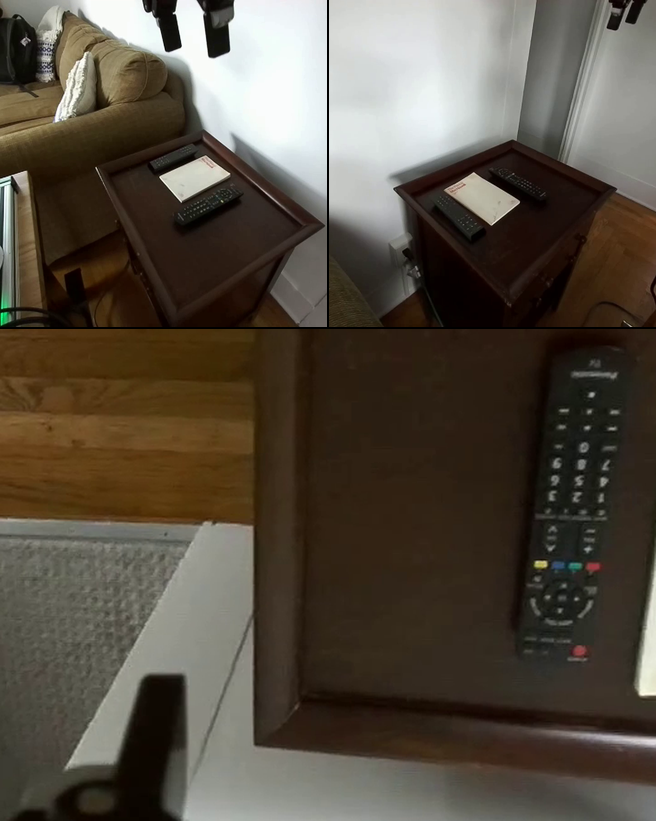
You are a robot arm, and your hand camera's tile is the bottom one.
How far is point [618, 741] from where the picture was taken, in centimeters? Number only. 67.6
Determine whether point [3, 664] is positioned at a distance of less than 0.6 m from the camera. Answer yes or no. No.
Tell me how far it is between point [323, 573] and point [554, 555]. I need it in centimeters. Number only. 15.7
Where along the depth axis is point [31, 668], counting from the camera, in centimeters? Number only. 155.6
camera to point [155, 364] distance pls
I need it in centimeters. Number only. 133.4
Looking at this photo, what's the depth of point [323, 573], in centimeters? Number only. 66.0
